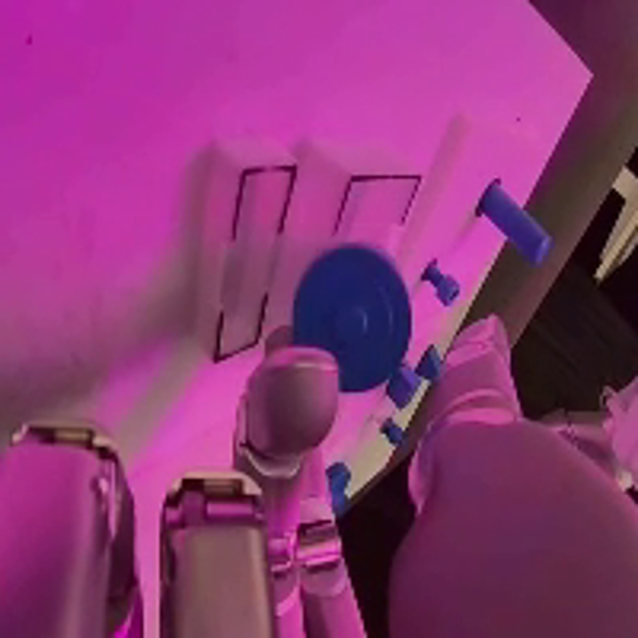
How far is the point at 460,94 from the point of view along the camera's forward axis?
6.68 inches

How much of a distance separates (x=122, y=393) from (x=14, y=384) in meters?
0.038

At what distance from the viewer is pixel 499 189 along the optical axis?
8.88 inches

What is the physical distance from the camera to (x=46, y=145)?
79 mm

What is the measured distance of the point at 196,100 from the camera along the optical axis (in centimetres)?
9.9

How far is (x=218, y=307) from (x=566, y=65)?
0.234m

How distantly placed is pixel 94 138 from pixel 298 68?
0.055 meters

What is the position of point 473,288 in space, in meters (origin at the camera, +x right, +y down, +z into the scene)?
(0.125, -0.023, 0.339)

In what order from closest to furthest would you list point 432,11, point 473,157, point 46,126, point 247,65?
point 46,126 → point 247,65 → point 432,11 → point 473,157

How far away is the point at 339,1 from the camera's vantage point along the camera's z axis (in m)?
0.110

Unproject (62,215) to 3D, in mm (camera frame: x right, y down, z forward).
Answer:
(-57, -21, 89)

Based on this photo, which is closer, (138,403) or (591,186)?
(138,403)

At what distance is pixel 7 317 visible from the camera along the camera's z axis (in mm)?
89

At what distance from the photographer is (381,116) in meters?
0.147

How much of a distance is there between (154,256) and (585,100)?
319 mm

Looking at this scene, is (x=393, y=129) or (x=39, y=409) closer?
(x=39, y=409)

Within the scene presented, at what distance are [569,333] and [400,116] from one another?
213.4 centimetres

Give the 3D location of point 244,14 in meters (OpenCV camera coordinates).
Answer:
(-0.018, -0.058, 0.095)

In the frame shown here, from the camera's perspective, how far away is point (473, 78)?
0.170 metres

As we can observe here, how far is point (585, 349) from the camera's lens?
1885mm

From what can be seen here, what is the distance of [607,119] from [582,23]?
0.188m

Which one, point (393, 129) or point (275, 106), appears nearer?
point (275, 106)

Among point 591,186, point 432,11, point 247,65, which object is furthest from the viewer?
point 591,186
